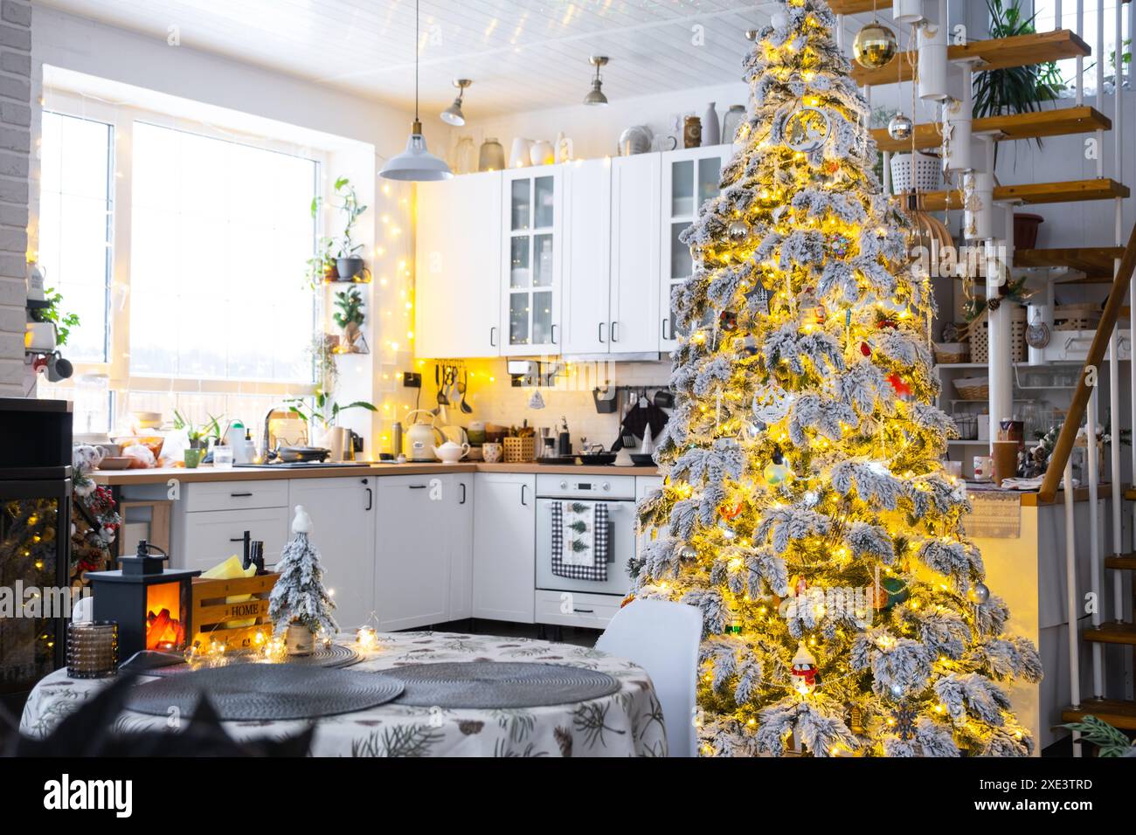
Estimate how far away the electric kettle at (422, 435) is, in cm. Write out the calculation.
Edges: (423, 409), (423, 461)
True size ~ 28.4 cm
Size in pixels = 461 - 409 = 52 px
Focal length ~ 1190 px
Depth = focal length * true size / size in pixels = 1190 * 28.4 / 52 = 649.9 cm
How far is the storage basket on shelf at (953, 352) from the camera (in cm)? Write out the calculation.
Edges: (933, 353), (968, 353)
True size ~ 16.3 cm
Size in pixels = 968 - 933 = 35 px
Depth = focal length * true size / size in pixels = 1190 * 16.3 / 35 = 554.2 cm
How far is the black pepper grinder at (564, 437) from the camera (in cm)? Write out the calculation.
Edges: (564, 417), (564, 456)
True size ~ 21.8 cm
Size in pixels = 456 - 417 = 39 px
Depth = focal length * true size / size in pixels = 1190 * 21.8 / 39 = 665.2 cm
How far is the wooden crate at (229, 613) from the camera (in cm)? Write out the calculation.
Edges: (190, 623), (271, 623)
True size ~ 14.0 cm
Size in pixels = 271 - 190 = 81 px
Depth = focal length * true size / size in pixels = 1190 * 14.0 / 81 = 205.7 cm
